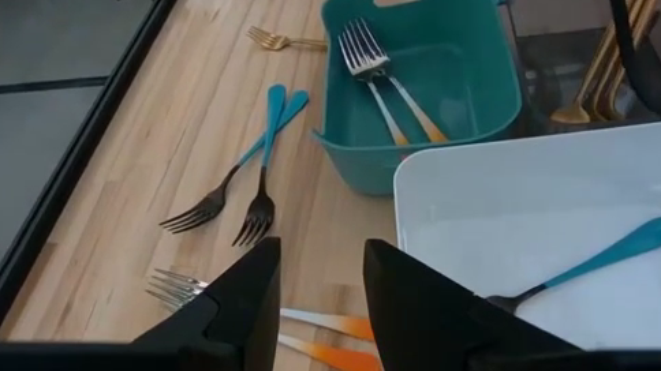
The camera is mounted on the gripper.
To move the teal tray @ (440, 34) closer to the middle of the picture, which way would it have to go, right or left?
left
Turned upside down by a half turn, would the image show the white tray @ (512, 208) in its right half?
no
Gust hitting the white tray @ (512, 208) on its outward-facing side: would it move left or right in the photo?
left
